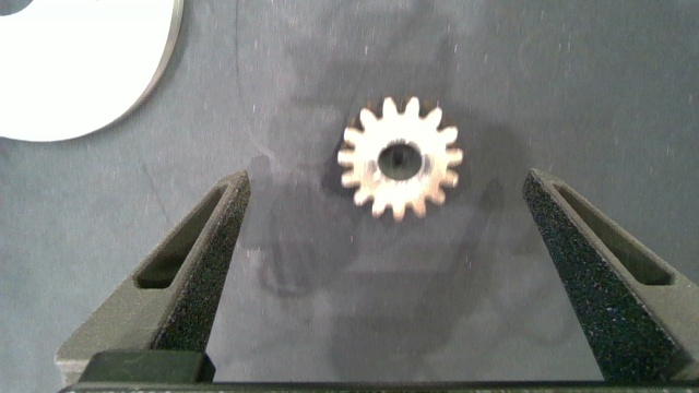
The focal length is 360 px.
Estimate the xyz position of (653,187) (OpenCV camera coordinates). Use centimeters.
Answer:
(12.2, -0.4, 14.3)

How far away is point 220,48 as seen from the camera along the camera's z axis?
134mm

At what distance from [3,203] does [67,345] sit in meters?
0.15

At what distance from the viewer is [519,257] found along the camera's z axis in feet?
0.52

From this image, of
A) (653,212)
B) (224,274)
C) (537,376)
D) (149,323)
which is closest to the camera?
(149,323)

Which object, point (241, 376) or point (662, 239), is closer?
point (662, 239)

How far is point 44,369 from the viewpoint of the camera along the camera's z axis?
0.671ft

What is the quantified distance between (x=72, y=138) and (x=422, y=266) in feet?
0.54

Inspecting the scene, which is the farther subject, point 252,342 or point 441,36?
point 252,342

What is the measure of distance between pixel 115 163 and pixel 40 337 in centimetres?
12.3

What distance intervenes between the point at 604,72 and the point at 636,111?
0.02 metres

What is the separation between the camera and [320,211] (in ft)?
0.51

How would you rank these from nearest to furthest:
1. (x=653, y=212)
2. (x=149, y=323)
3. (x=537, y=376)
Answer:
(x=149, y=323) < (x=653, y=212) < (x=537, y=376)

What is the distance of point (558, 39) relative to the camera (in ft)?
0.41

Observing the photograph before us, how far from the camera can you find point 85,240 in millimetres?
170

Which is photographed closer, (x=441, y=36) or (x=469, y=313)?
(x=441, y=36)

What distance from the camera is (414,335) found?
17.9 centimetres

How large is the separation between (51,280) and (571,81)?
25.5cm

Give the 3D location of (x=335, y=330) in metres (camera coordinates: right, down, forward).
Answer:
(-0.009, 0.068, 0.181)

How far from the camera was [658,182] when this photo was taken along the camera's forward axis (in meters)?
0.14

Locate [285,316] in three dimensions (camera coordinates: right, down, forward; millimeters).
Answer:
(-35, 60, 179)

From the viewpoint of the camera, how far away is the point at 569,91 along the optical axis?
13.1 centimetres
